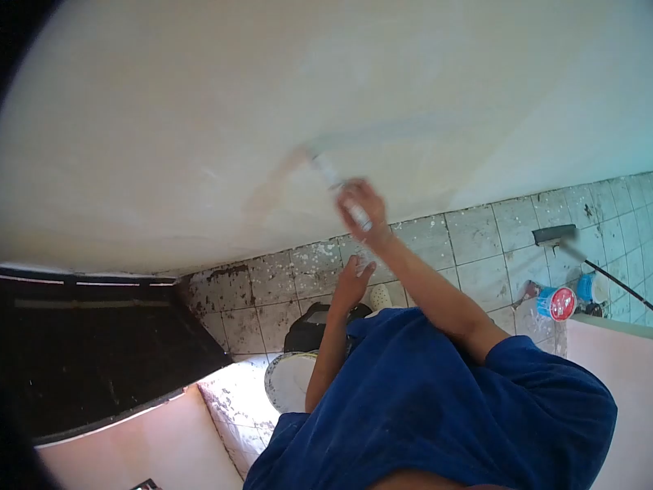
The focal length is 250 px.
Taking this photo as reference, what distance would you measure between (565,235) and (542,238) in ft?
0.726

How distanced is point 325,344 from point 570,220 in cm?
172.9

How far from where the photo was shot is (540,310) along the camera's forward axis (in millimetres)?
1040

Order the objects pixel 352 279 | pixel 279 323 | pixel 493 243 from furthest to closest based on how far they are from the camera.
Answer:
pixel 279 323 → pixel 493 243 → pixel 352 279

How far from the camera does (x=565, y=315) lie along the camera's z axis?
842 millimetres

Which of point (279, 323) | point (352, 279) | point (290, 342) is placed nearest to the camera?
point (352, 279)

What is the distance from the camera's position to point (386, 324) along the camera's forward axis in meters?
0.463

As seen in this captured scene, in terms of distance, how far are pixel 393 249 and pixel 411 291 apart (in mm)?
77

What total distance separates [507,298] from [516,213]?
0.510 metres

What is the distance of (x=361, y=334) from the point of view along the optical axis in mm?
491

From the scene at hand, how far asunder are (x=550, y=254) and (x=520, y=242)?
10.04 inches

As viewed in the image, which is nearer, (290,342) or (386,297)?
(290,342)

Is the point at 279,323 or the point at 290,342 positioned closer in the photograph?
the point at 290,342

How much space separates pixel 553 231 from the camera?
1.080 m

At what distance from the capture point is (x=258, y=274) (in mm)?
1528

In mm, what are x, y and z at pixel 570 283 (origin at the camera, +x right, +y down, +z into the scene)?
(1501, 254, 985)

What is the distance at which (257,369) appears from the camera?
146.0 centimetres

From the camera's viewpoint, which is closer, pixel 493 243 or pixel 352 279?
pixel 352 279

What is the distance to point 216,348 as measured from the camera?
4.923ft

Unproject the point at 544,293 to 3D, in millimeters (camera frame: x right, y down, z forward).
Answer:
(1267, 301, 1040)

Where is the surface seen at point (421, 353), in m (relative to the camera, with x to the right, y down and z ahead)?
(0.135, 0.162, 0.326)

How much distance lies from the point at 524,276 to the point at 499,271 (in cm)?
18.2

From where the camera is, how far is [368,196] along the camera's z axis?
373mm
